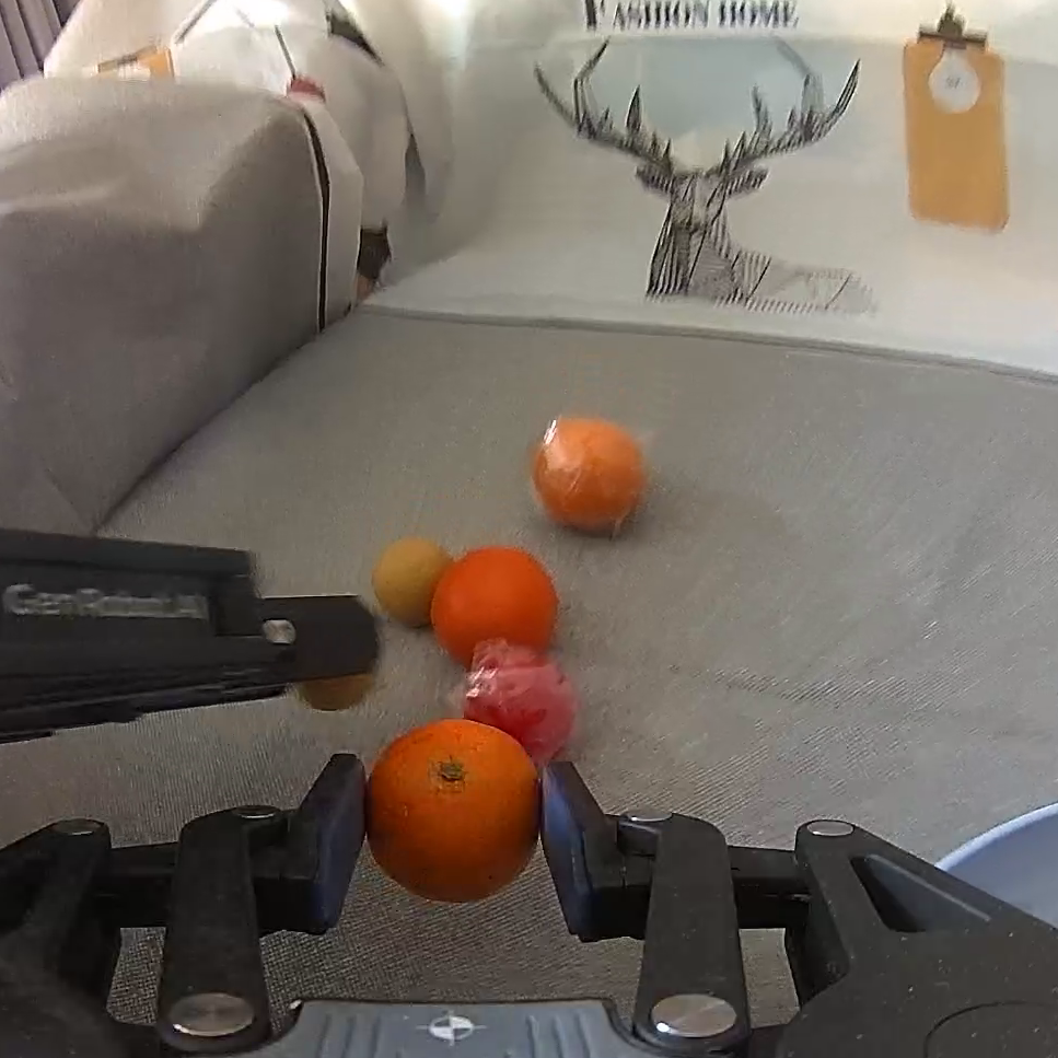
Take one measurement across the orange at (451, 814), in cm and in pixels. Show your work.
Physical span ≈ 3.1 cm
Endpoints: (451, 720), (451, 900)
Span in pixels = 900 - 720 = 180 px
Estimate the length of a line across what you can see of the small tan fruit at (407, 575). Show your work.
Physical span ≈ 2.7 cm
Endpoints: (393, 618), (421, 539)
Span in pixels = √((421 - 393)² + (618 - 539)²) = 84 px
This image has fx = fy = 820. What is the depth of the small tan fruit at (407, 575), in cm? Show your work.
Depth = focal length · physical span / span in pixels = 820 · 2.7 / 84 = 26.4 cm
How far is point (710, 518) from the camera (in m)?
0.278
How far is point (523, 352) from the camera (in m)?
0.382
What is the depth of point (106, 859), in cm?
8.9
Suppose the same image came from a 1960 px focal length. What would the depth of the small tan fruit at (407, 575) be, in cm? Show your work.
Depth = focal length · physical span / span in pixels = 1960 · 2.7 / 84 = 63.0 cm
